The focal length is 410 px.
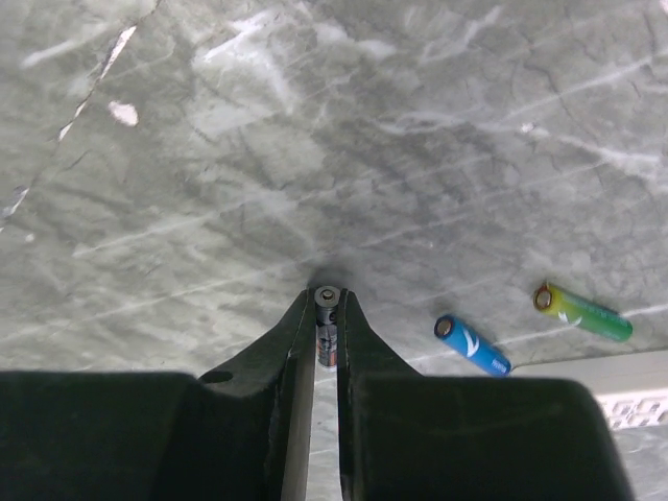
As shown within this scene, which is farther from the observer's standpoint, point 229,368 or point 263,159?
point 263,159

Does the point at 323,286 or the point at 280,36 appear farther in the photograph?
the point at 323,286

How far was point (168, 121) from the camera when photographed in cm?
10.6

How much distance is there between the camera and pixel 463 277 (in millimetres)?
148

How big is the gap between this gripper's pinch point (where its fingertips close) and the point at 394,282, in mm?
25

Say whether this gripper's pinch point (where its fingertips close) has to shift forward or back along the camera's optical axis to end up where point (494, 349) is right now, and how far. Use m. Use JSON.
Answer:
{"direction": "forward", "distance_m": 0.022}

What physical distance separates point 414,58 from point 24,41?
0.090 metres

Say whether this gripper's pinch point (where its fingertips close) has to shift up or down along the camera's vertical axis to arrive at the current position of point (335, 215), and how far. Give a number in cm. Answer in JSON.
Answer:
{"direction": "up", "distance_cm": 2.9}

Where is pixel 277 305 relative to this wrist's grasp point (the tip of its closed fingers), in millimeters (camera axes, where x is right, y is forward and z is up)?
(-19, 7, -3)

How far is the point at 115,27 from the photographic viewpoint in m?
0.091

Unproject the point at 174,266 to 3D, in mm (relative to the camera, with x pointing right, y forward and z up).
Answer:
(-58, 142, -6)

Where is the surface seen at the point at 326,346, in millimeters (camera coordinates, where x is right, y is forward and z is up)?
(-6, 149, -35)

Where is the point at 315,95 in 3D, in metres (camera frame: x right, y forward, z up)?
(-0.006, 0.103, 0.038)

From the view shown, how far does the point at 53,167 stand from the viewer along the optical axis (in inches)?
4.51

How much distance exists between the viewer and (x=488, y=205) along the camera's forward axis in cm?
12.6

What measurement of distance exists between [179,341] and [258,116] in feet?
0.356

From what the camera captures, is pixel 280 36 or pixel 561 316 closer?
pixel 280 36

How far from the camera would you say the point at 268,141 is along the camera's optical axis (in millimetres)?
111

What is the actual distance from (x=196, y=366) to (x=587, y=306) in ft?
0.535

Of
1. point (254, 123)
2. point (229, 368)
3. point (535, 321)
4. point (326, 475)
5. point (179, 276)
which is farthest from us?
point (326, 475)

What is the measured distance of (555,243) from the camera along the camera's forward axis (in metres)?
0.138

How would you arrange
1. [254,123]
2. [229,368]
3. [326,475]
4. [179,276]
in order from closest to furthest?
[229,368] < [254,123] < [179,276] < [326,475]

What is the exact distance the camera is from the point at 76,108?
103 millimetres

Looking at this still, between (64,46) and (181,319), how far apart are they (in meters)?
0.101

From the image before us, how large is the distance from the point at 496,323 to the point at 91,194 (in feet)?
0.498

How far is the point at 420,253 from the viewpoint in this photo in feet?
0.457

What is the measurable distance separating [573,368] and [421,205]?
0.118 metres
